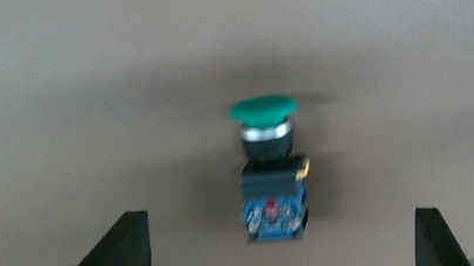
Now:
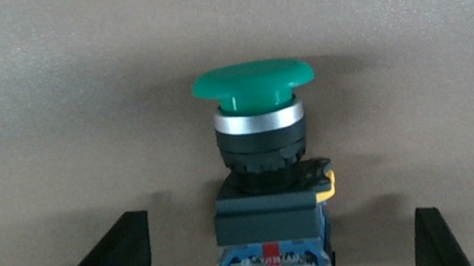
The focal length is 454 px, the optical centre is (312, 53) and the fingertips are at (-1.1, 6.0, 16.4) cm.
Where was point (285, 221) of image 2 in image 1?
[279, 188]
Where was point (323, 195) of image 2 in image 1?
[301, 174]
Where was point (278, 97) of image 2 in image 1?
[276, 120]
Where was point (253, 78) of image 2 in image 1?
[262, 109]
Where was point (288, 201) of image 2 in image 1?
[282, 176]
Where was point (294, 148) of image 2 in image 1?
[285, 148]
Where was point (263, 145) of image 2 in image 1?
[267, 147]
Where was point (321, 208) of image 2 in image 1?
[300, 181]
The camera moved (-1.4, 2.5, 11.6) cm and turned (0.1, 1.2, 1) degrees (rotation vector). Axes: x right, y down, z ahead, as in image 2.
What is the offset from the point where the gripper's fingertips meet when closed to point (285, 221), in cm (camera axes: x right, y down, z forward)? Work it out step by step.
In image 1: (279, 188)
Lens distortion: small
Corrected for the turn = (279, 188) rotated by (-0.1, -1.2, -1) degrees = (272, 190)
Shift in y = 190 − 221 = -31 px
Pixels from centre = 190 − 53 = 137 px
Depth = (focal length × move down − pixels from centre × move ahead) ÷ shift = (454 × 2.5 − 137 × 11.6) ÷ (-31) = (1135 − 1589.2) ÷ (-31) = -454.2 ÷ (-31) = 14.7 cm
Right of the camera = (x − centre x) × depth ÷ focal length = (285 − 312) × 14.7 ÷ 454 = -0.9 cm
Down from the camera = (y − centre y) × depth ÷ focal length = (221 − 53) × 14.7 ÷ 454 = 5.4 cm
From the fingertips = (right, down, depth) − fingertips = (-0.9, 5.4, 14.7) − (-1.1, 6.0, 16.4) = (0.2, -0.6, -1.7) cm
Between the fingers? yes
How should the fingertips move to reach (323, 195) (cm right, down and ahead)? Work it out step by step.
In image 1: (301, 174)
Lens distortion: small
Corrected for the turn = (301, 174) rotated by (-0.1, -1.2, -1) degrees = (294, 175)
Shift in x = 294 − 323 = -29 px
Pixels from centre = 294 − 312 = -18 px
Depth = (focal length × move right − pixels from centre × move ahead) ÷ shift = (454 × (-1.4) − (-18) × 11.6) ÷ (-29) = (-635.6 − (-208.8)) ÷ (-29) = -426.8 ÷ (-29) = 14.7 cm
Right of the camera = (x − centre x) × depth ÷ focal length = (323 − 312) × 14.7 ÷ 454 = 0.4 cm
Down from the camera = (y − centre y) × depth ÷ focal length = (195 − 53) × 14.7 ÷ 454 = 4.6 cm
From the fingertips = (right, down, depth) − fingertips = (0.4, 4.6, 14.7) − (-1.1, 6.0, 16.4) = (1.5, -1.4, -1.7) cm
Between the fingers? maybe
